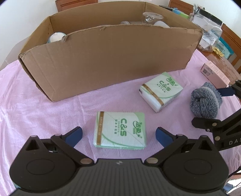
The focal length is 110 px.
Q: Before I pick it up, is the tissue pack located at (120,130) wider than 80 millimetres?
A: no
